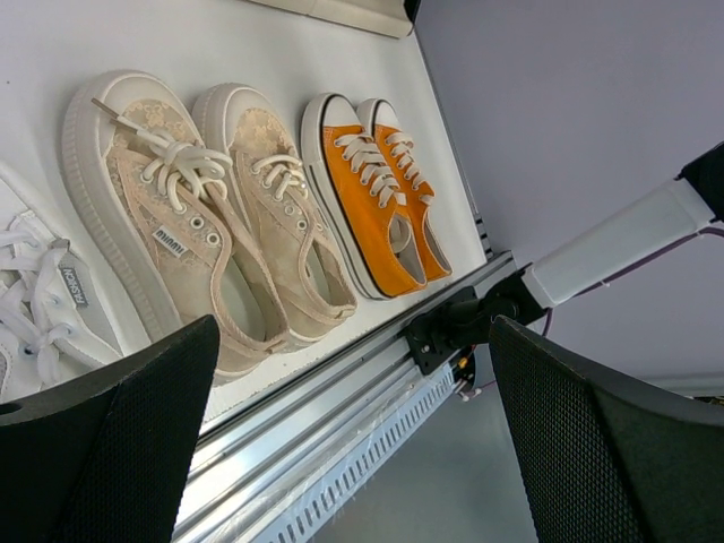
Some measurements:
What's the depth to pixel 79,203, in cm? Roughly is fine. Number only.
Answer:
31
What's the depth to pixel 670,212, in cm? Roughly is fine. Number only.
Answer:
42
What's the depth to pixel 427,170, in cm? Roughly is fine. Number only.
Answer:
71
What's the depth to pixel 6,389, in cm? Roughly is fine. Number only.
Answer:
21
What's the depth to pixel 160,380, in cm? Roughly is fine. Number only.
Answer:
11
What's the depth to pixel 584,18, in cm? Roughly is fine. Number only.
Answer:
71
